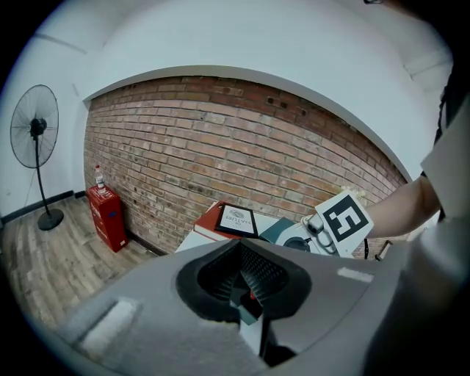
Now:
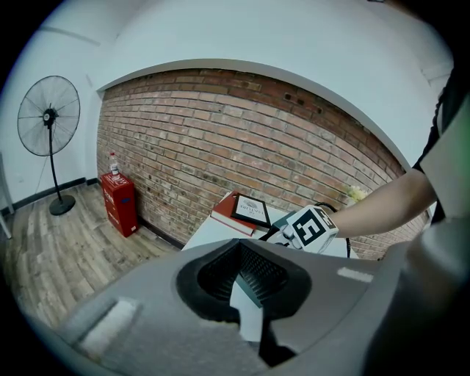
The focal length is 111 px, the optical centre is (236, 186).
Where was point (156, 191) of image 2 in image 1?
[142, 203]
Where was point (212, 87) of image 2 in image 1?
[194, 94]
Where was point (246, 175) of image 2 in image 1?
[232, 183]
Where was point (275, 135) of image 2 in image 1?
[259, 140]
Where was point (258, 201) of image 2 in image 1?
[245, 210]
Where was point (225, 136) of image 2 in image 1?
[209, 145]
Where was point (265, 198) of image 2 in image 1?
[253, 206]
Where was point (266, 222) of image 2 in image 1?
[253, 232]
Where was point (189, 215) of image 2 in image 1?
[177, 227]
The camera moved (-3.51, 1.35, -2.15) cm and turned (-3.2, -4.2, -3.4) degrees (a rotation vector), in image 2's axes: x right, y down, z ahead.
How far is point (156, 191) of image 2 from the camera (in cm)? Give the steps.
Match in image 1: (142, 203)
Lens distortion: too large to triangulate
Estimated depth ≈ 82.4 cm
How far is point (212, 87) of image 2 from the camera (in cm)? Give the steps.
Match in image 1: (194, 94)
Lens distortion: too large to triangulate
Estimated depth ≈ 53.5 cm
